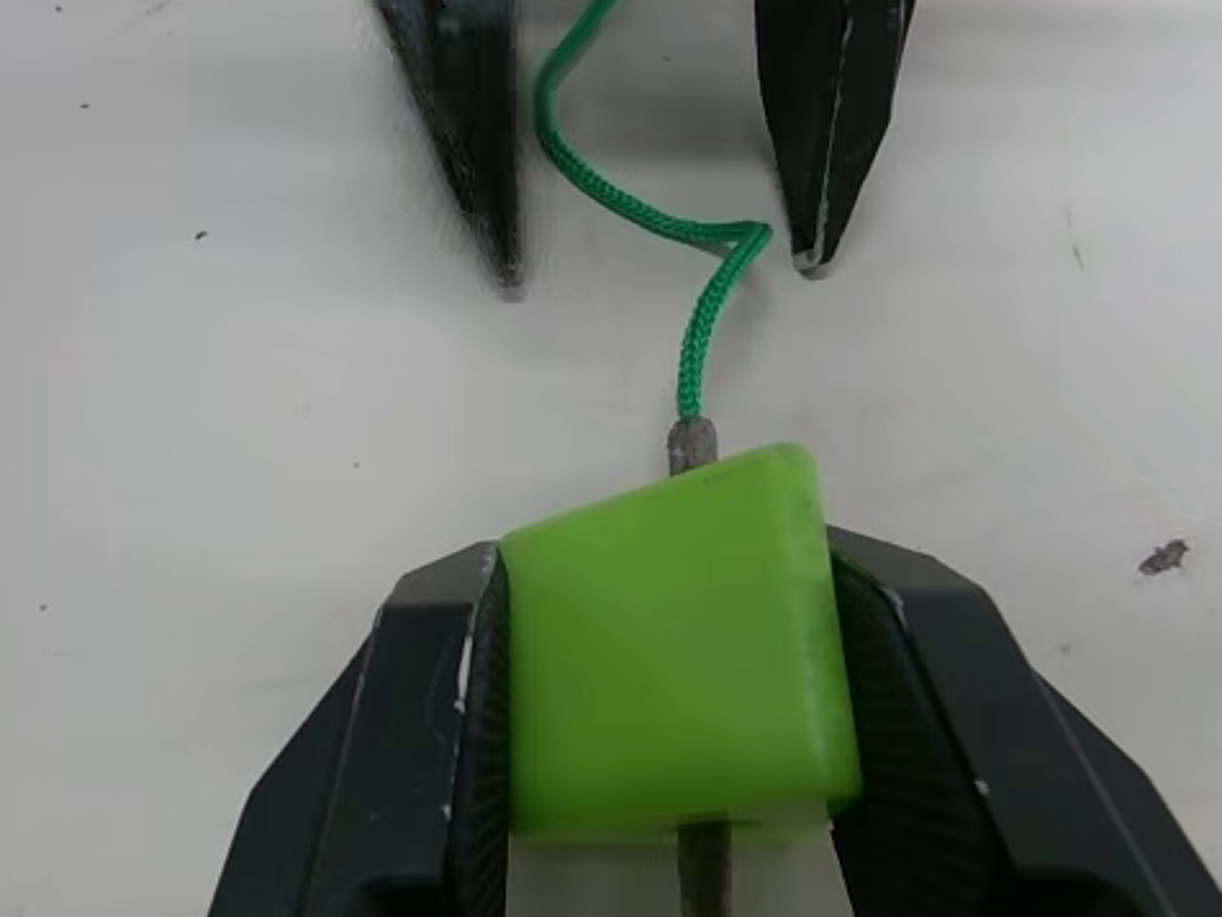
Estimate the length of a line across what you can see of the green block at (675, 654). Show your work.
Actual span ≈ 2.8 cm
Endpoints: (662, 483), (688, 818)
Span in the image = sqrt((688 - 662)^2 + (818 - 483)^2) = 336 px
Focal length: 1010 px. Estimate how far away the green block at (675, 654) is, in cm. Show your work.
Distance = focal length * actual span / span in the image = 1010 * 2.8 / 336 = 8.4 cm
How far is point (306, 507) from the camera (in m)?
0.110
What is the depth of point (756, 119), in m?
0.137
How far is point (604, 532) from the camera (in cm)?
8.9
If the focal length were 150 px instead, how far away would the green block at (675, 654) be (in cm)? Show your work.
Distance = focal length * actual span / span in the image = 150 * 2.8 / 336 = 1.2 cm
